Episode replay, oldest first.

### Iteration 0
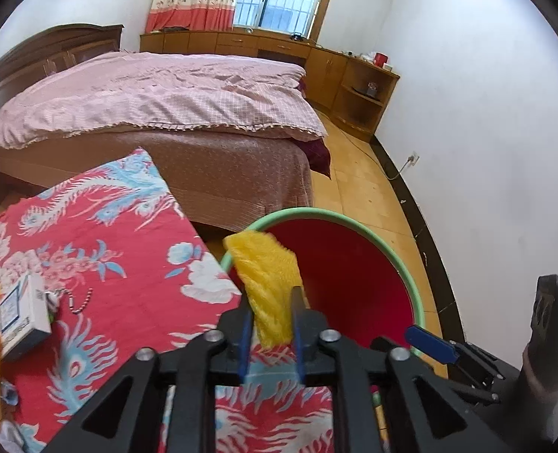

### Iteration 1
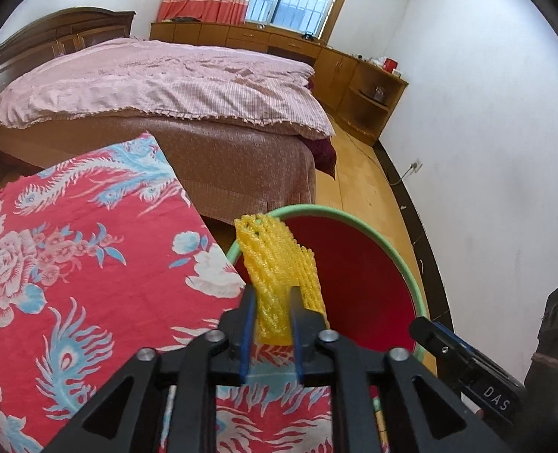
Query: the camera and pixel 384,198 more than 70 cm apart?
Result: Yes.
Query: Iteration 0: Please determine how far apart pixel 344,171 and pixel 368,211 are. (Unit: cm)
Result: 40
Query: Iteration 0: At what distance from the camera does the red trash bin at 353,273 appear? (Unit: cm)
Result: 33
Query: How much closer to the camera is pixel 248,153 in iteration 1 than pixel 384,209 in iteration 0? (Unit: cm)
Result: 75
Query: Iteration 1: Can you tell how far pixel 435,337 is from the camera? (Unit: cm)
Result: 12
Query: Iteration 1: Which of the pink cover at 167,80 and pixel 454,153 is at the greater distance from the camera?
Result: pixel 454,153
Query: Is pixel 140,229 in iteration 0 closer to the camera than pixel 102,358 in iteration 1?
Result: No.
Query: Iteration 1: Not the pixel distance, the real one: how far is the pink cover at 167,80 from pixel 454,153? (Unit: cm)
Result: 144
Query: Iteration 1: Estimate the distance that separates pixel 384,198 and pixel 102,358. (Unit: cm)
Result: 165
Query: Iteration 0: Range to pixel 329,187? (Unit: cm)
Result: 133
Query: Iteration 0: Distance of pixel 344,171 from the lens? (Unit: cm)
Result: 154
